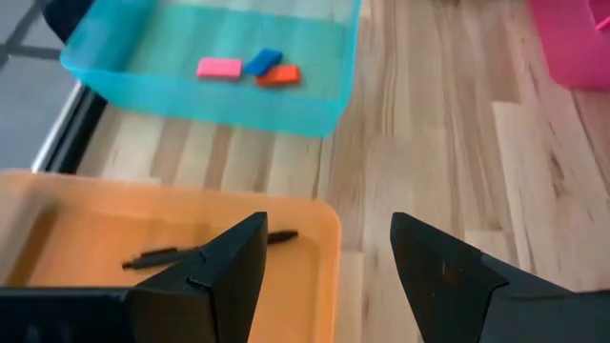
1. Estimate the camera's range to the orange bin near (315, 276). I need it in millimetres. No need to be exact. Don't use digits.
two hundred fifty-six millimetres
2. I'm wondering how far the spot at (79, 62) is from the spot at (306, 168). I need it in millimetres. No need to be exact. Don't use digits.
two hundred thirty-four millimetres
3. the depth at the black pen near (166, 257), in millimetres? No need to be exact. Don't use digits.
two hundred fifty-eight millimetres
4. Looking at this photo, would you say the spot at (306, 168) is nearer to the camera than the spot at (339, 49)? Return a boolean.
true
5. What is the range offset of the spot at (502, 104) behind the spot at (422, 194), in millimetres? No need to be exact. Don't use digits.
forty-three millimetres
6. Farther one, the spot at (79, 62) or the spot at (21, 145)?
the spot at (21, 145)
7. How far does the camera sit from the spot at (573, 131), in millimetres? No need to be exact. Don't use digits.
three hundred sixteen millimetres
